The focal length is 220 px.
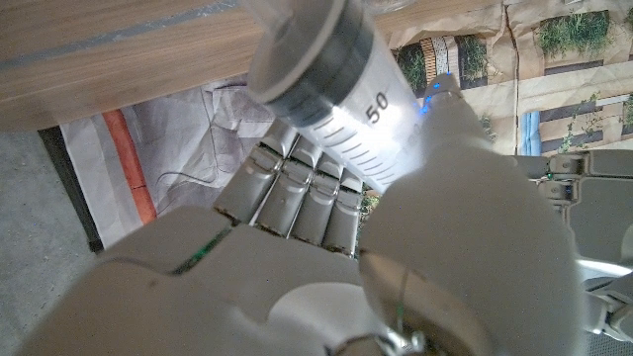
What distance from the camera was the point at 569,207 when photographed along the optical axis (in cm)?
17.1

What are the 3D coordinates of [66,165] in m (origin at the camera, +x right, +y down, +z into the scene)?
(-0.578, -0.042, 0.505)

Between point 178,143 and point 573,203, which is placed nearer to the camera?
point 573,203

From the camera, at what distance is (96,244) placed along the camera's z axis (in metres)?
0.544

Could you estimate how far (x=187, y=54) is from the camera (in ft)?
1.154

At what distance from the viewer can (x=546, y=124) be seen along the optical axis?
590 mm

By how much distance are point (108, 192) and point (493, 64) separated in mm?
977

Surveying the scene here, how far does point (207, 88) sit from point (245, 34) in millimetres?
222

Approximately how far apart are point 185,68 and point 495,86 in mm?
706

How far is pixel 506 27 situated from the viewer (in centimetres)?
54.6

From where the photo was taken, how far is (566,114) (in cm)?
59.4

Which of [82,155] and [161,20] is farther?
[82,155]

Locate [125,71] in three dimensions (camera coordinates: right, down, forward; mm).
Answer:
(-305, -165, 345)

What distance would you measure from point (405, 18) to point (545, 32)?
1.298ft

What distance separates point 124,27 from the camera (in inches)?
9.91

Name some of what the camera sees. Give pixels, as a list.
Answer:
- syringe (336,73)

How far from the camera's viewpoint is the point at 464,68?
54.9cm

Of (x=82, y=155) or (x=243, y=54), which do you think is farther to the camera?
(x=82, y=155)
